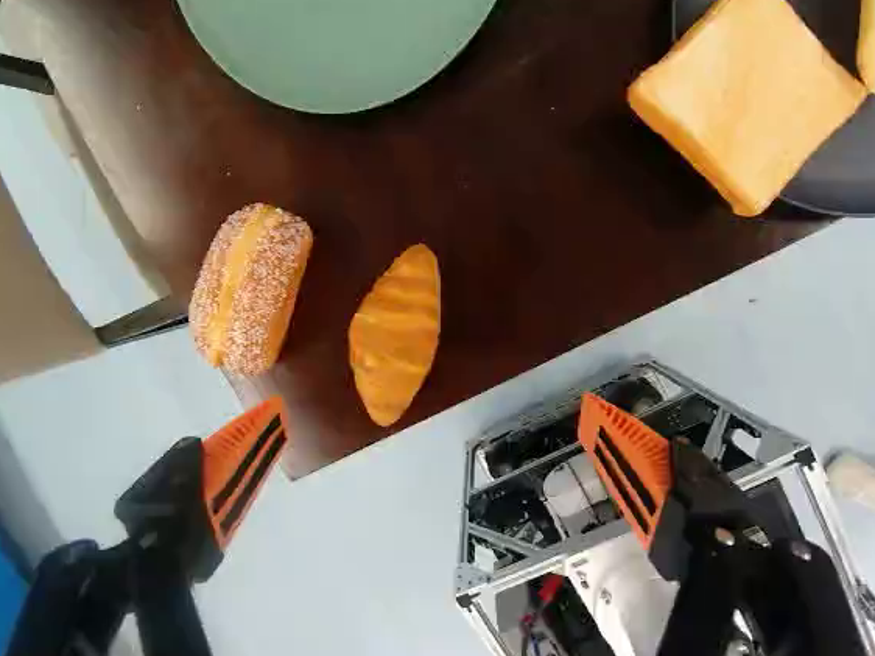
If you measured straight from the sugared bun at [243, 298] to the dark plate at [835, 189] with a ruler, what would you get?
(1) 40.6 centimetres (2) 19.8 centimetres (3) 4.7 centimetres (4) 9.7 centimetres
(1)
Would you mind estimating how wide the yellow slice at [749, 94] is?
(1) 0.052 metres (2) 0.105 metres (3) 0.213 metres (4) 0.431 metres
(2)
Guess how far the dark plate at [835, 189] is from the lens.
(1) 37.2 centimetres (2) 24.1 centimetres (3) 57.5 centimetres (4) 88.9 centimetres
(2)
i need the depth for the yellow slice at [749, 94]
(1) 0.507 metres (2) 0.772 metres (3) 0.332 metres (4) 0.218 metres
(4)
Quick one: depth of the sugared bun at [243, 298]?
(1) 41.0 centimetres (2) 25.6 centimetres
(2)
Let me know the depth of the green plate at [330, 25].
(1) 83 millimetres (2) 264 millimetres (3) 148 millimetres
(2)
